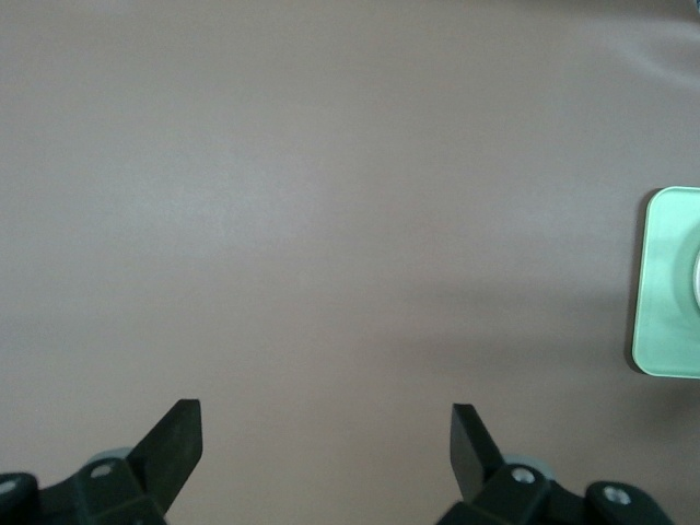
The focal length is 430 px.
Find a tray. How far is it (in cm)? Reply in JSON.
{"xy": [666, 286], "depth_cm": 59.3}
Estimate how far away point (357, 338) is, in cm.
59.9
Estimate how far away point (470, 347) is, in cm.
60.0
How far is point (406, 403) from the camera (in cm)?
60.4
